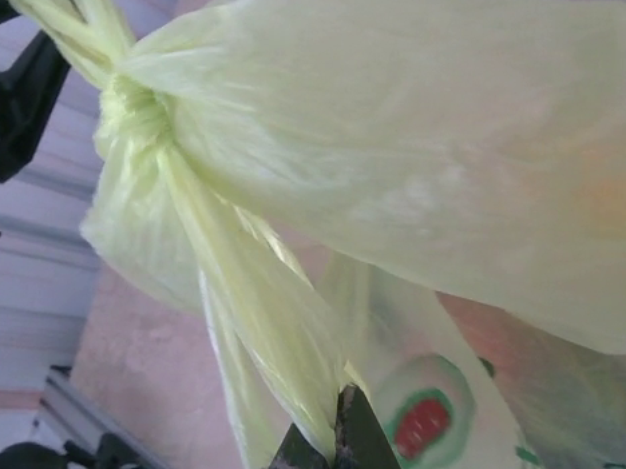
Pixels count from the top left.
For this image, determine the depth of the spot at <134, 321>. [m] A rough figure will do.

0.60 meters.

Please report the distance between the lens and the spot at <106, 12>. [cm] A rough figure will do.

17 centimeters.

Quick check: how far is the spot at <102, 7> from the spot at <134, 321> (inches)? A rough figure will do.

19 inches.

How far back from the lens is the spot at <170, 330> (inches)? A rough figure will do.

21 inches.

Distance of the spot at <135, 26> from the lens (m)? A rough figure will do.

0.78 meters.

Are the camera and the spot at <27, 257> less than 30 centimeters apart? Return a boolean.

False

